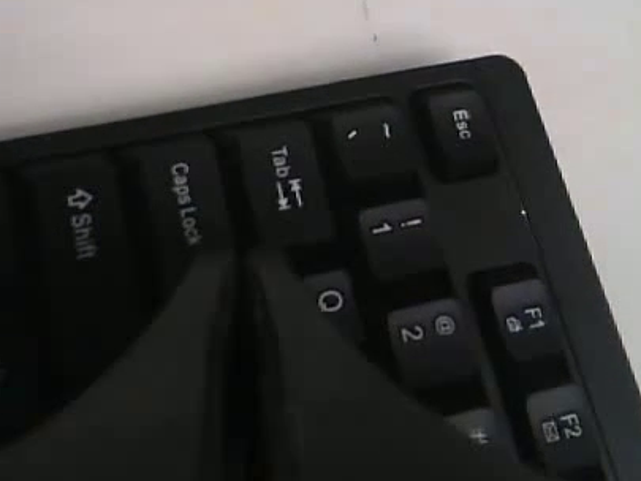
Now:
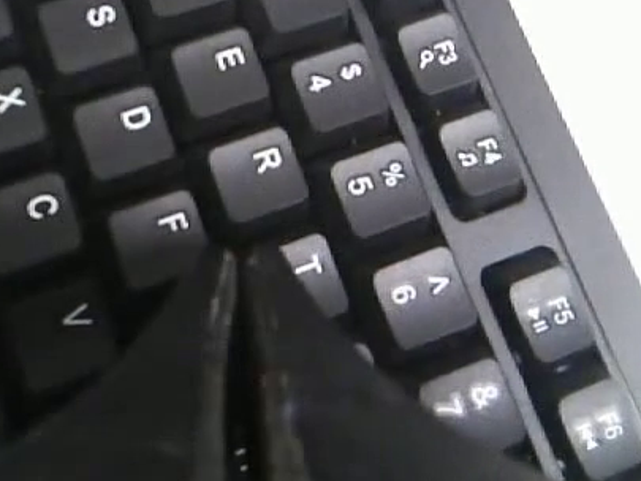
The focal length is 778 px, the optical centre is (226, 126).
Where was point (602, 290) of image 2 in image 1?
out of view
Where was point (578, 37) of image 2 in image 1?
out of view
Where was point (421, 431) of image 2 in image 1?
on the gripper
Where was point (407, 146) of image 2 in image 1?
out of view
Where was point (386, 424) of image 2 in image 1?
on the gripper
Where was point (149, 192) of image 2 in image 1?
out of view
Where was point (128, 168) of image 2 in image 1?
out of view
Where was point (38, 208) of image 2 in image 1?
out of view
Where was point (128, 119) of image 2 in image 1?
out of view
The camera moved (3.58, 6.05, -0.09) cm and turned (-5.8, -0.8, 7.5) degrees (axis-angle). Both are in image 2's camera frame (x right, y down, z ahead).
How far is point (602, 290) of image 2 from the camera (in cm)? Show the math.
In image 1: out of view, so can't triangulate
Estimated depth ≈ 13.4 cm
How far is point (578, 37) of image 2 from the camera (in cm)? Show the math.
In image 1: out of view, so can't triangulate
Estimated depth ≈ 17.1 cm
